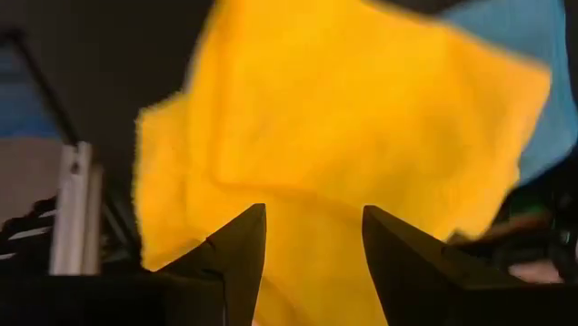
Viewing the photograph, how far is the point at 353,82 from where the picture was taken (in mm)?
152

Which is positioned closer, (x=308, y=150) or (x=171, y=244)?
(x=308, y=150)

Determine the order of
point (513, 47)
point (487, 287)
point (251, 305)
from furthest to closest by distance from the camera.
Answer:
point (513, 47), point (251, 305), point (487, 287)

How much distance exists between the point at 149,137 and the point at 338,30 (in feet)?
0.419

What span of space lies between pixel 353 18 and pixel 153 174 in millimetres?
146

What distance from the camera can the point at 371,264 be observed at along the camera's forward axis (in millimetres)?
96

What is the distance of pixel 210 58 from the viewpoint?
157 mm

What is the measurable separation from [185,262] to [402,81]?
0.435 feet

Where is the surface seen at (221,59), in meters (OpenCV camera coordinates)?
(-0.036, -0.055, 0.155)

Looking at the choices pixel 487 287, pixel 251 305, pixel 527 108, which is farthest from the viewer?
pixel 527 108

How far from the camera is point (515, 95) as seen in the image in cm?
13.8

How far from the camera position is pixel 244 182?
0.559ft

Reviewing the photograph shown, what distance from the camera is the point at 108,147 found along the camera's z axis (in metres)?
0.215

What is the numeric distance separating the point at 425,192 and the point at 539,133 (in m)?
0.093

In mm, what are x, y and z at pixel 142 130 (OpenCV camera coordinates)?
(-92, -20, 184)

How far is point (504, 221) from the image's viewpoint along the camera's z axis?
219 mm

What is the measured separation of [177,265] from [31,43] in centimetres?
21.5

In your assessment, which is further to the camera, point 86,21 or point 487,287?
point 86,21

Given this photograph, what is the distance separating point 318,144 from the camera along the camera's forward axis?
0.529ft

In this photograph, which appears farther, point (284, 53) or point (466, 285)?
point (284, 53)

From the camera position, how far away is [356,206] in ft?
0.517

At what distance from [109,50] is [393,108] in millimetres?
180

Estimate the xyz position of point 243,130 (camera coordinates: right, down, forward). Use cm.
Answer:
(-2.5, -1.8, 16.3)
